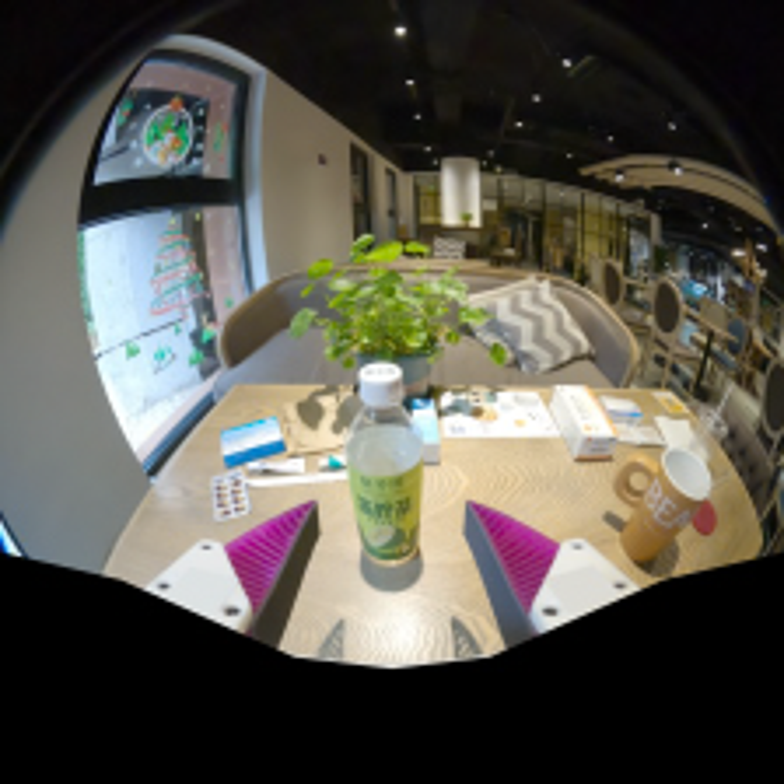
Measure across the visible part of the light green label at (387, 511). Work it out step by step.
Real span ≈ 5.1 cm
Endpoints: (358, 511), (418, 511)
Span in pixels = 418 - 358 = 60 px
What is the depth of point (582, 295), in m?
1.27
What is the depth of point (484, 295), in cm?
132.7
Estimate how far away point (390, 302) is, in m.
0.45
